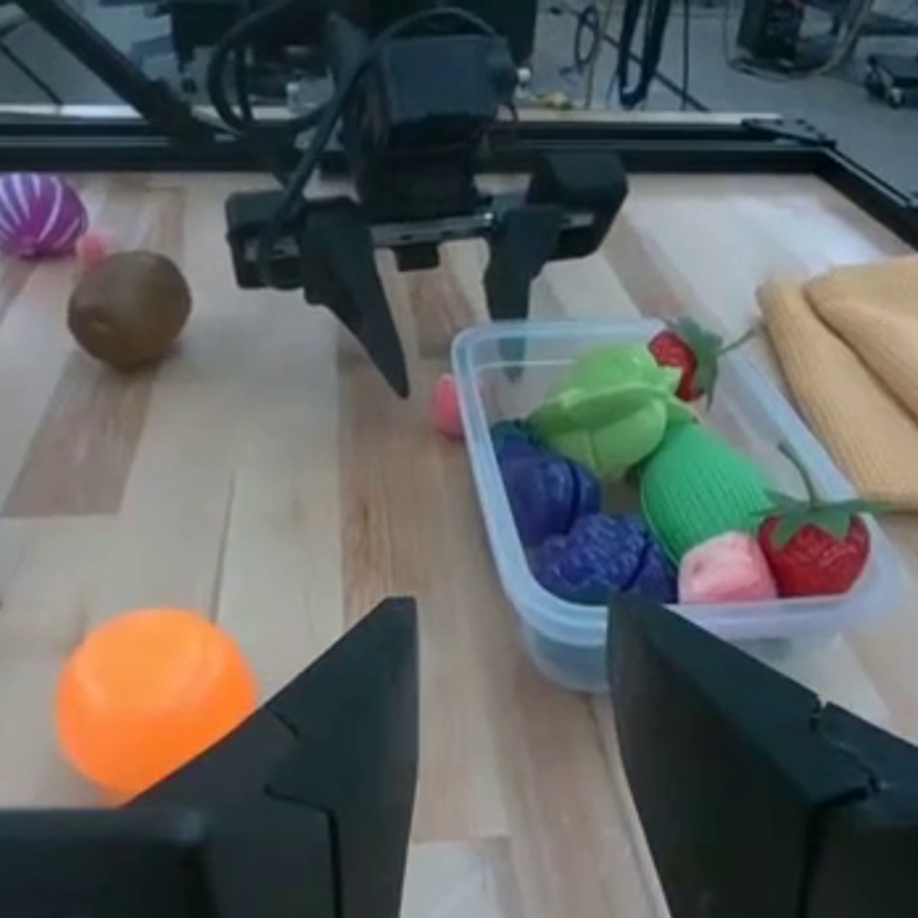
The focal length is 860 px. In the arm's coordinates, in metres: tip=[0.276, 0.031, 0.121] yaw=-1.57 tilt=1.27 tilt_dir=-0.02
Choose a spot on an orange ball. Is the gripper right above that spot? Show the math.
Orange ball: at (156, 684)
Spot straight below the gripper: below the picture
Error right in the picture ≈ -0.075 m
Error up in the picture ≈ 0.066 m
Picture right, in the arm's axes = (cos(yaw), sin(yaw)) = (cos(-1.57), sin(-1.57)) = (0.001, -1.000)
Picture up, in the arm's axes = (-sin(yaw), cos(yaw)) = (1.000, 0.001)
Move = error right × picture right + error up × picture up = -0.075 × (0.001, -1.000) + 0.066 × (1.000, 0.001) = (0.066, 0.075) m
New position = tip + move = (0.276, 0.031) + (0.066, 0.075) = (0.342, 0.106) m
Length of the move = √(0.066² + 0.075²) = 0.100 m
Lined up (within 0.02 m)? 0.100 ≥ 0.02, so no
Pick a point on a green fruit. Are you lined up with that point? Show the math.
Green fruit: at (703, 484)
Spot straight below the gripper: below the picture
Error right in the picture ≈ 0.087 m
Error up in the picture ≈ 0.157 m
Picture right, in the arm's axes = (cos(yaw), sin(yaw)) = (cos(-1.57), sin(-1.57)) = (0.001, -1.000)
Picture up, in the arm's axes = (-sin(yaw), cos(yaw)) = (1.000, 0.001)
Move = error right × picture right + error up × picture up = 0.087 × (0.001, -1.000) + 0.157 × (1.000, 0.001) = (0.157, -0.087) m
New position = tip + move = (0.276, 0.031) + (0.157, -0.087) = (0.433, -0.056) m
Length of the move = √(0.157² + (-0.087)²) = 0.179 m
Lined up (within 0.02 m)? 0.179 ≥ 0.02, so no
